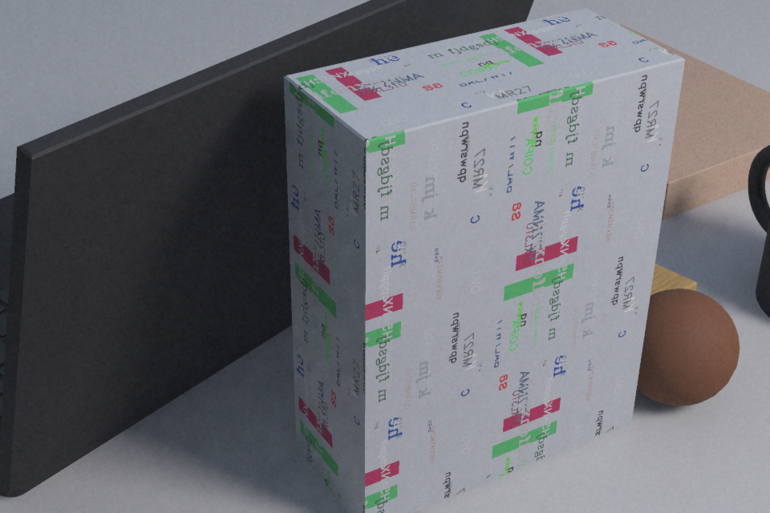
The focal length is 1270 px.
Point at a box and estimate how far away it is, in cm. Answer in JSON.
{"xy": [472, 252], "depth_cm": 50.0}
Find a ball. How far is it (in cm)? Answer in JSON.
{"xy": [686, 348], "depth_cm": 58.8}
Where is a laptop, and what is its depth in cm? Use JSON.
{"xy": [165, 236], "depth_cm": 52.1}
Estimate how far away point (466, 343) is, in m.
0.523
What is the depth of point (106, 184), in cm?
46.6
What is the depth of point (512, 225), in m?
0.504
